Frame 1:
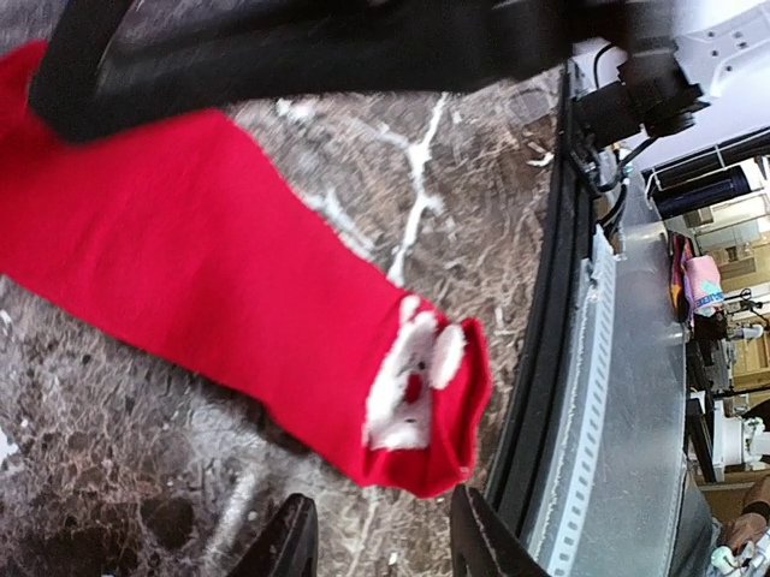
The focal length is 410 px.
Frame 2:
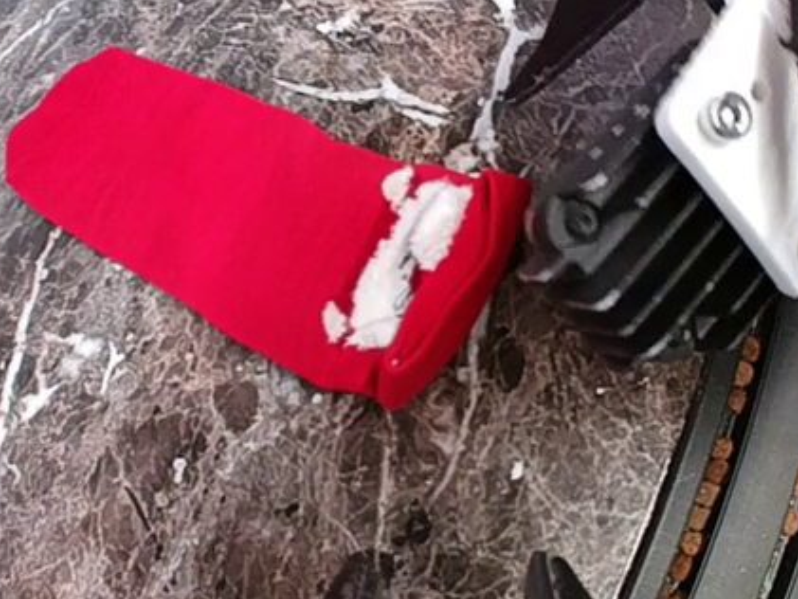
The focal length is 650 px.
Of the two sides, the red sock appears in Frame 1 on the left.
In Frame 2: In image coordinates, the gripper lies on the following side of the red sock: right.
